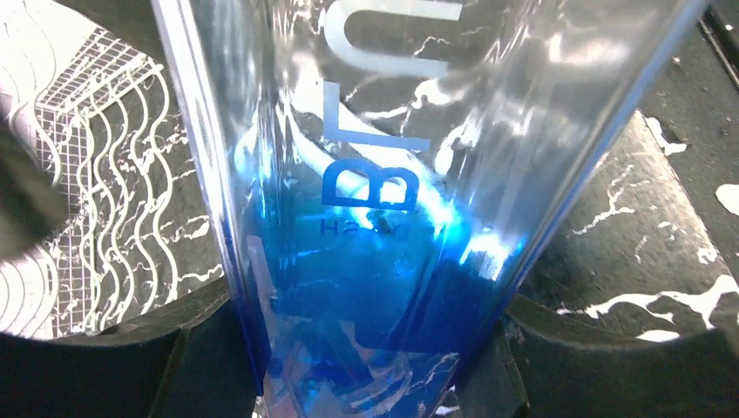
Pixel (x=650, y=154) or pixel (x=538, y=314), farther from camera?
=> Pixel (x=650, y=154), by depth.
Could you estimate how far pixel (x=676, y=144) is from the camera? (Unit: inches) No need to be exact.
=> I'd say 7 inches.
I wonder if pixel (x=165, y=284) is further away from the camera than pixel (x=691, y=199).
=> yes
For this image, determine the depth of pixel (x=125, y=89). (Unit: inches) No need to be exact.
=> It's 17 inches away.
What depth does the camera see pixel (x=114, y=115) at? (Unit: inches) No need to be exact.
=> The depth is 18 inches.
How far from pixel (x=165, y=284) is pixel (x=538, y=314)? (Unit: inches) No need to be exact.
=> They're about 15 inches apart.
